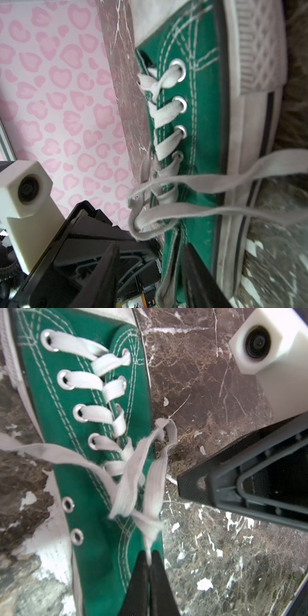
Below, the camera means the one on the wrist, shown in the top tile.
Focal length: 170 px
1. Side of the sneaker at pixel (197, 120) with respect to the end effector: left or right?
right
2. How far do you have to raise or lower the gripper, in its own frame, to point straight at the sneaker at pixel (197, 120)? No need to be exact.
up 6 centimetres
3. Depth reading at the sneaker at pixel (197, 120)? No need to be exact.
9 centimetres
